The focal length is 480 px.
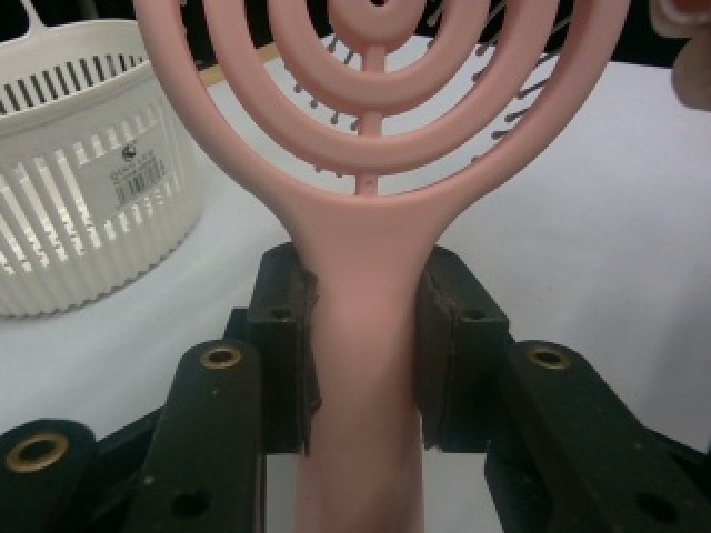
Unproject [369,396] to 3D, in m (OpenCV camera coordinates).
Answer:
(0.002, 0.024, 0.091)

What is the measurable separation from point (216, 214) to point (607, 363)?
0.733 ft

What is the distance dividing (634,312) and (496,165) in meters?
0.182

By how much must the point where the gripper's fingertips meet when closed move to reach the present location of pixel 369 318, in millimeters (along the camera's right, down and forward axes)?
(3, 2, -24)

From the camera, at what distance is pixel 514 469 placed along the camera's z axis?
0.225ft

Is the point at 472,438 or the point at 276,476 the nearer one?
the point at 472,438

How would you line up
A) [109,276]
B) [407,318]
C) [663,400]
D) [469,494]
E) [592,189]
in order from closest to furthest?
[407,318], [469,494], [663,400], [109,276], [592,189]

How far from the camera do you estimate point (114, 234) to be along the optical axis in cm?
22.3

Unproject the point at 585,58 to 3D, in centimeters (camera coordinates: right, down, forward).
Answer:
(3.7, -3.4, 8.1)

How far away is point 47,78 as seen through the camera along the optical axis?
0.268 metres

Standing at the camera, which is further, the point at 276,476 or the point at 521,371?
the point at 276,476

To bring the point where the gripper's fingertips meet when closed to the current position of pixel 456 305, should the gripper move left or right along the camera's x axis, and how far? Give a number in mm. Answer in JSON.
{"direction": "right", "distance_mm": 17}

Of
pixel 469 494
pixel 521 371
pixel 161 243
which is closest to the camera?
pixel 521 371

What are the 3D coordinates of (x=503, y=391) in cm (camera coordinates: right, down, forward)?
(2.1, 1.8, 7.3)

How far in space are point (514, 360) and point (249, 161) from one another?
1.98 inches

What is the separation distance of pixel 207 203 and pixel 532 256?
0.197 metres

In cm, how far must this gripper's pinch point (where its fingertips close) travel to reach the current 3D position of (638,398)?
14.3

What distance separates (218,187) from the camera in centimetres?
32.2

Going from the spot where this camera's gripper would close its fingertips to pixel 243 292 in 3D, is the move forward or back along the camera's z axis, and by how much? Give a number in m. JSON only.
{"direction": "forward", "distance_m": 0.128}

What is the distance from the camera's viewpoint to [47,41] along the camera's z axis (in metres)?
0.261

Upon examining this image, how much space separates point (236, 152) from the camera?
0.074 meters

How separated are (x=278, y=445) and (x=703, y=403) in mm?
186

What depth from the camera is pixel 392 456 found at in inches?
3.66

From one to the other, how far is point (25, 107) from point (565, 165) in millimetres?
340

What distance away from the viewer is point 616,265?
0.842ft

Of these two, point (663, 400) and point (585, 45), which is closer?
point (585, 45)

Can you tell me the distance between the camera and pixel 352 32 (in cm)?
7.7
